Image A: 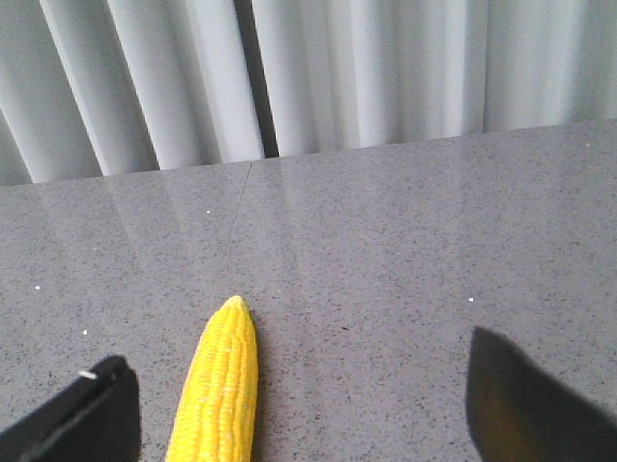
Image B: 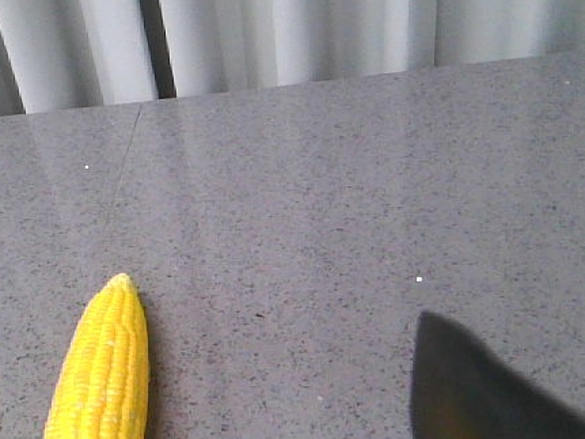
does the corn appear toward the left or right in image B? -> left
